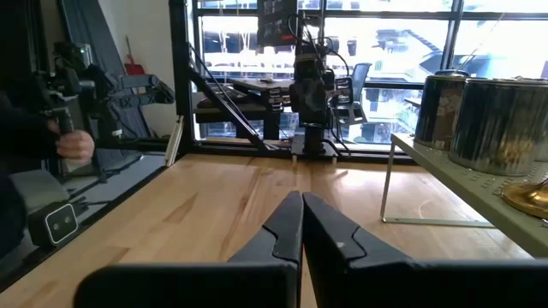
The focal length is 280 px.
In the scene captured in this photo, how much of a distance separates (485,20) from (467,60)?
0.570 meters

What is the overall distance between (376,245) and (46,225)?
0.443m

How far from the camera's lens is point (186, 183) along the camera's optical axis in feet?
1.950

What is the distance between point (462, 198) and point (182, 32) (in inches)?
27.46

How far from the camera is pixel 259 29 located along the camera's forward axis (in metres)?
1.565

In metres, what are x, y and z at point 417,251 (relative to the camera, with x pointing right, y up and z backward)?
(0.199, -0.141, -0.396)

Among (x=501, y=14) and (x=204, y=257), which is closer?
(x=204, y=257)

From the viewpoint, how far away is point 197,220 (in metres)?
0.456

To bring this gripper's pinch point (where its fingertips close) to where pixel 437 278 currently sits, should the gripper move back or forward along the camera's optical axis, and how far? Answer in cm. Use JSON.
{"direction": "back", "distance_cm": 7.5}

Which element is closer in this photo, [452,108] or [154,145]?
[452,108]

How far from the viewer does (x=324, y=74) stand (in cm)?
61.1

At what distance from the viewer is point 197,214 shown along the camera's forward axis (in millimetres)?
477

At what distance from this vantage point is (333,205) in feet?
1.703

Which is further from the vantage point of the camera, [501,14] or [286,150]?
[501,14]

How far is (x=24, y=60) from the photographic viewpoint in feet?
6.581

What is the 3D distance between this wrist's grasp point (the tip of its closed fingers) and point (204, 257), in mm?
310

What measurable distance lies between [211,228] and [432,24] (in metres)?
3.935

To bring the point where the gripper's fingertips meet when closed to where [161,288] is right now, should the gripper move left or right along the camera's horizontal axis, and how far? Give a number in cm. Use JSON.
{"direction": "left", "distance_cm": 2.5}

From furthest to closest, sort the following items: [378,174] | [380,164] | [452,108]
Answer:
[380,164] > [378,174] > [452,108]

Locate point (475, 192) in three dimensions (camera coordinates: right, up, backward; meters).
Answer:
(0.163, -0.032, -0.228)

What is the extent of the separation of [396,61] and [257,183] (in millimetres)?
3501

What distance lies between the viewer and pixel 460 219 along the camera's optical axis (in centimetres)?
48.4

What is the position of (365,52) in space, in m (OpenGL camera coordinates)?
(1.087, 1.292, -3.496)

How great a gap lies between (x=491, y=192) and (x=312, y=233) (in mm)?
224

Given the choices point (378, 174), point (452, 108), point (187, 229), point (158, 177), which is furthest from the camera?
point (378, 174)

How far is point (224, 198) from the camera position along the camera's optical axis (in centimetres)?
53.1

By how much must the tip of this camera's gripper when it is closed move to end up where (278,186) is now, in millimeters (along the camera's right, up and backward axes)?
(-12, -49, -485)
